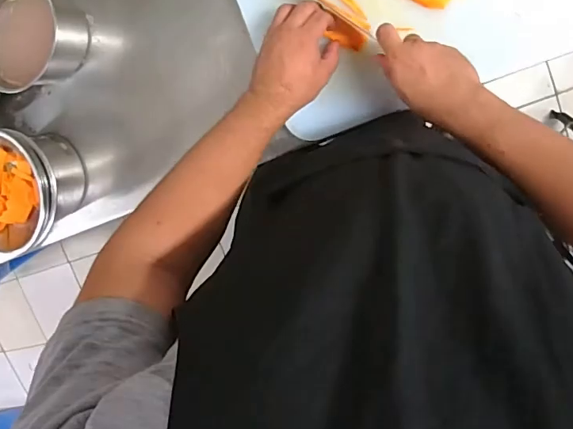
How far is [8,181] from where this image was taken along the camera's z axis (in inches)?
22.67

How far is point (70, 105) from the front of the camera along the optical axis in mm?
672

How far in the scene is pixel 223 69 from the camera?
2.074 feet

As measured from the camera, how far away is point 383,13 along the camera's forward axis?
0.567 metres

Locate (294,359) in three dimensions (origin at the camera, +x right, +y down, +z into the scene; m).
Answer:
(0.004, 0.076, 0.248)

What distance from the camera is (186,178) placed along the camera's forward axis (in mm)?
468

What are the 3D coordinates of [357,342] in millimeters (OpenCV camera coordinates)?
(37, 68, 250)

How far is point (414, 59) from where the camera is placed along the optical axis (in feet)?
1.556

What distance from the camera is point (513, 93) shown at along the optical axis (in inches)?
50.00

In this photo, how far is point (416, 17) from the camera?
566 millimetres

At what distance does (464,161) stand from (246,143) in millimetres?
224

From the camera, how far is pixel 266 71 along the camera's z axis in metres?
0.525

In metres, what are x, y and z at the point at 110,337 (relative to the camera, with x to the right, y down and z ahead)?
(-0.122, 0.088, 0.317)
